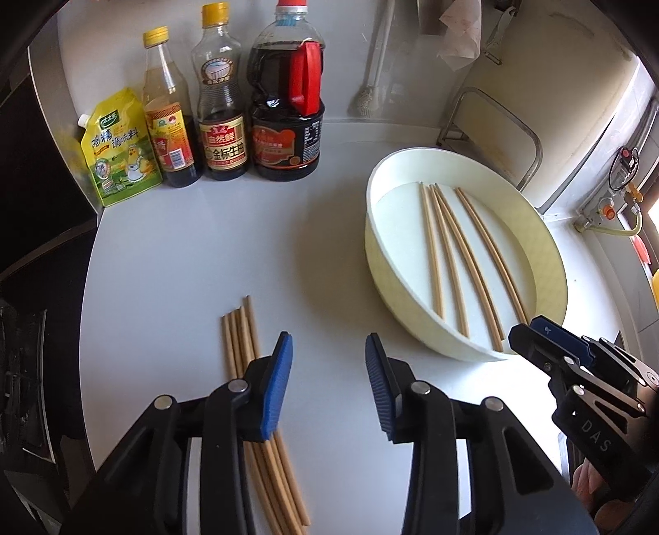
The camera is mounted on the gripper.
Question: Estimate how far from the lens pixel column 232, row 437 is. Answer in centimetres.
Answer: Somewhere near 5.4 cm.

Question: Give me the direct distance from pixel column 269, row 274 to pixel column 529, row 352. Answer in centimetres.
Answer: That's roughly 24.8 cm.

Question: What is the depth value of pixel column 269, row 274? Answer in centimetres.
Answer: Approximately 26.9 cm.

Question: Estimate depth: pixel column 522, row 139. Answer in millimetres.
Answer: Roughly 266 mm.

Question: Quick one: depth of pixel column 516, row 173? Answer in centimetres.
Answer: It's about 30.9 cm away.

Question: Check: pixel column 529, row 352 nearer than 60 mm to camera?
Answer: No

